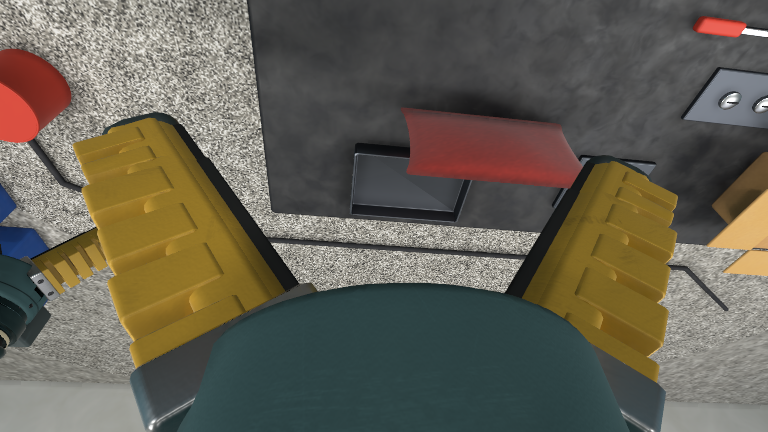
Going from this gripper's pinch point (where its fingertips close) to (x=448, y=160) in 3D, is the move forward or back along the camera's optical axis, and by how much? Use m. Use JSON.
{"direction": "forward", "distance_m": 0.407}

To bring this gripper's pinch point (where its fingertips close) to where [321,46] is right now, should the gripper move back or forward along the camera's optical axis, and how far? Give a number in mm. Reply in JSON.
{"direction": "forward", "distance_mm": 446}

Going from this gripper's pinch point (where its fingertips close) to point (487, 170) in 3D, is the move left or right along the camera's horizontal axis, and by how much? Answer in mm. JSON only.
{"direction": "right", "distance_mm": 141}

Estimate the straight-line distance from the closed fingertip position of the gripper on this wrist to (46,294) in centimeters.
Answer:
39.6

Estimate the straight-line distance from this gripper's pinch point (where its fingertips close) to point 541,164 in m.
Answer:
0.481

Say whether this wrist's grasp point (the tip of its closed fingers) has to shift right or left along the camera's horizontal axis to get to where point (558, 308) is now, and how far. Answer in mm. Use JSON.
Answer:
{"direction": "right", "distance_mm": 30}

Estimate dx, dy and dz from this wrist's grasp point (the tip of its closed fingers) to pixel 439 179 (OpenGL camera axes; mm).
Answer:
(106, 58, -618)

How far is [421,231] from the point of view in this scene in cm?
208.2

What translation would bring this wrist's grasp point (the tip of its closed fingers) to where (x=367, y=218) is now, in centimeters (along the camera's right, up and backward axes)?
(-3.7, -1.7, -69.6)

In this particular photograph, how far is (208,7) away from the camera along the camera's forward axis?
4.244ft

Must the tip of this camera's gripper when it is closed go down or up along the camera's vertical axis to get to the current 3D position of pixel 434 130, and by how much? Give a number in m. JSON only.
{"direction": "up", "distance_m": 0.116}

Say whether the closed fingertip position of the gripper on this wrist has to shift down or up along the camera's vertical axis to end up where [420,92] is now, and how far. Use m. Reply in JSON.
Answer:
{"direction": "up", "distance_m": 0.188}

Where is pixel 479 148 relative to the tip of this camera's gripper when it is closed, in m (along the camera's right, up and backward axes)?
(0.135, 0.084, -0.426)

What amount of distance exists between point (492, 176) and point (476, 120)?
12.7cm

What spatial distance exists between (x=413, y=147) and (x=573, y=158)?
243 millimetres

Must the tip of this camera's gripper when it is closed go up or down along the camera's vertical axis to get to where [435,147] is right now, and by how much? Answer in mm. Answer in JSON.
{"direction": "up", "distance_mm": 85}

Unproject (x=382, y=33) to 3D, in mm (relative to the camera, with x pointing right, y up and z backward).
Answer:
(-2, 265, -552)

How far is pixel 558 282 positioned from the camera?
0.073 meters

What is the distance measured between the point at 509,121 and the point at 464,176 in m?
0.181

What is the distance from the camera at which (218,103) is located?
153.9 centimetres
